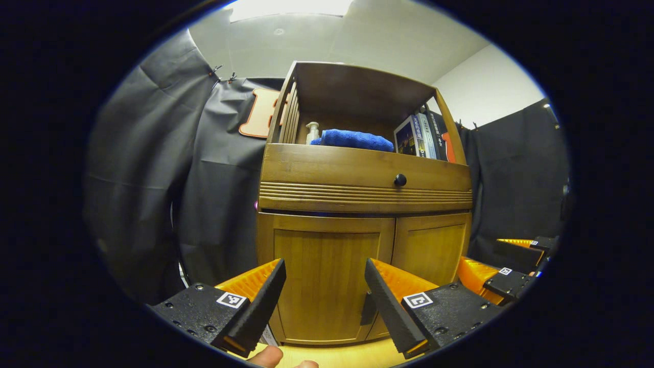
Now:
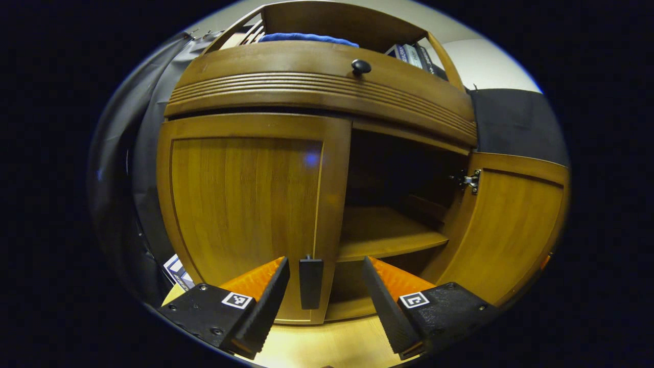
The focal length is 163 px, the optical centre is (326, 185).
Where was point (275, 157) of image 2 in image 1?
[354, 243]
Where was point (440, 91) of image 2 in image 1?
[447, 175]
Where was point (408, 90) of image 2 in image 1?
[426, 186]
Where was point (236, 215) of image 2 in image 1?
[324, 277]
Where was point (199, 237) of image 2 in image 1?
[287, 293]
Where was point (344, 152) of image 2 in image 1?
[391, 236]
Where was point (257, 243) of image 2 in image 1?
[335, 292]
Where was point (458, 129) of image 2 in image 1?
[458, 201]
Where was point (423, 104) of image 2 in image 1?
[436, 193]
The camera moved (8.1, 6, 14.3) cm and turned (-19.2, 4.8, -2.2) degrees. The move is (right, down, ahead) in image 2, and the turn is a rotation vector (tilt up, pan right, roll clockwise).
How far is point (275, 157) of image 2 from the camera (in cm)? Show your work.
In image 1: (354, 243)
Lens distortion: too large to triangulate
Estimated depth ≈ 17.4 cm
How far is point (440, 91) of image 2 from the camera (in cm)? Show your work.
In image 1: (447, 175)
Lens distortion: too large to triangulate
Estimated depth ≈ 18.6 cm
